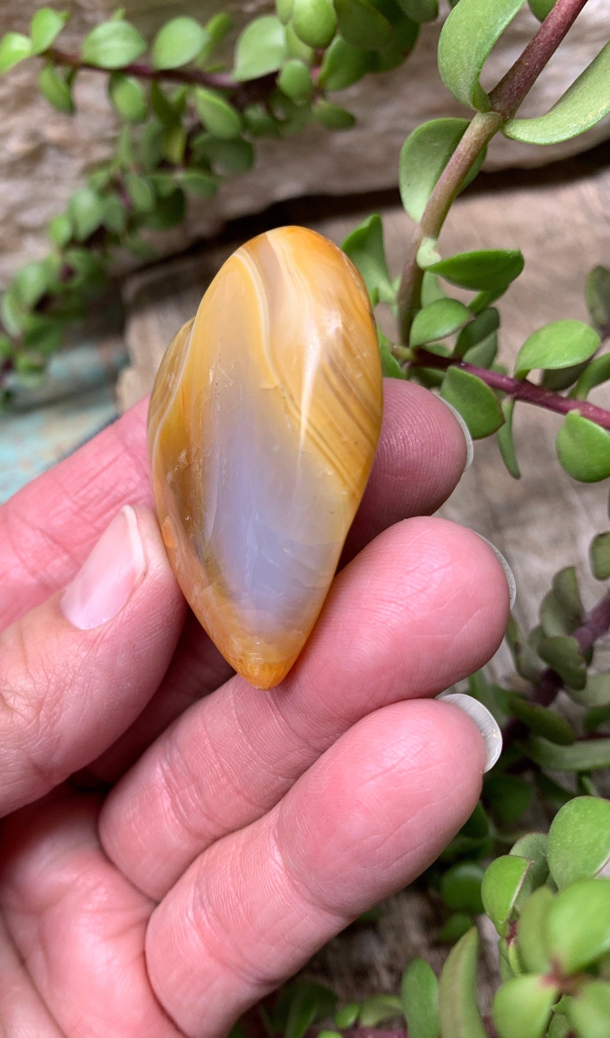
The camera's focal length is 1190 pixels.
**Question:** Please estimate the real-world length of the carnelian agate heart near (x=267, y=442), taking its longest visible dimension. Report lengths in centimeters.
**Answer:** roughly 5.3 cm

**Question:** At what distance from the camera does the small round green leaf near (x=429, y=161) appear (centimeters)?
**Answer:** roughly 15.0 cm

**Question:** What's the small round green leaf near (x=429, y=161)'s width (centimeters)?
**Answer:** roughly 1.0 cm

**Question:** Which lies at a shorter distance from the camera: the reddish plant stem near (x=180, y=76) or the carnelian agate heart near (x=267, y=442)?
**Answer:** the carnelian agate heart

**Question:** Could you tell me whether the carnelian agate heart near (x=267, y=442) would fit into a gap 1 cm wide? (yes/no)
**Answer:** no

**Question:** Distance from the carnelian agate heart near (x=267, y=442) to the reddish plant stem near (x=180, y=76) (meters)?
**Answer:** roughly 0.082 m

